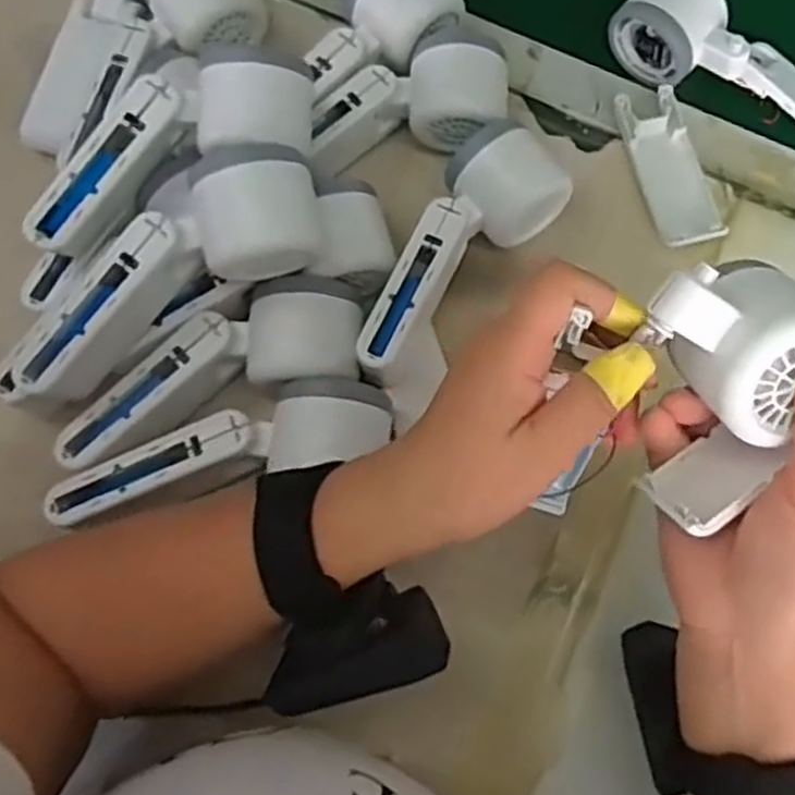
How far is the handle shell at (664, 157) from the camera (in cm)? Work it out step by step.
Opposite edges: (624, 94), (682, 247)
Actual span: about 10.4 cm
Span in the image = sqrt((682 - 624)^2 + (247 - 94)^2) = 164 px
Focal length: about 810 px
Depth = focal length * actual span / span in the image = 810 * 10.4 / 164 = 51.4 cm
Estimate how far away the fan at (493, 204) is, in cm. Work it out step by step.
Opposite edges: (356, 355), (558, 163)
Actual span: about 16.1 cm
Span in the image = sqrt((558 - 356)^2 + (355 - 163)^2) = 279 px
Depth = focal length * actual span / span in the image = 810 * 16.1 / 279 = 46.7 cm
